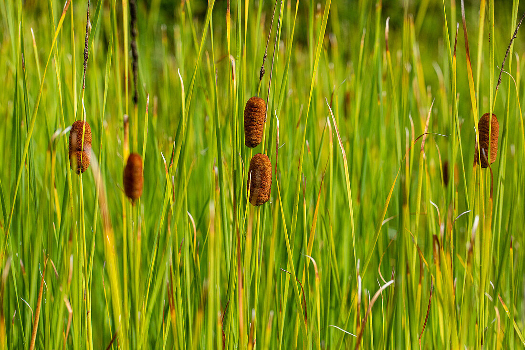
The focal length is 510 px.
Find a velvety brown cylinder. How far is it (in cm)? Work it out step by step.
Location: (486, 139)
Endpoints: (484, 167), (489, 114)
Size in the image = sqrt((489 - 484)^2 + (167 - 114)^2) = 53 px
Actual size ≈ 5.3 cm
Distance from the camera = focal length * actual size / size in the image = 510 * 5.3 / 53 = 51.0 cm
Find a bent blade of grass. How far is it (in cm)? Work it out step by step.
Location: (348, 187)
Endpoints: (326, 99), (356, 281)
Size in the image = sqrt((356 - 326)^2 + (281 - 99)^2) = 184 px
Actual size ≈ 16.6 cm
Distance from the camera = focal length * actual size / size in the image = 510 * 16.6 / 184 = 46.0 cm
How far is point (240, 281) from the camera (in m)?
0.46
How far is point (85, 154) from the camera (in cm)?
41.6
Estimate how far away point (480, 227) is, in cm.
52.3
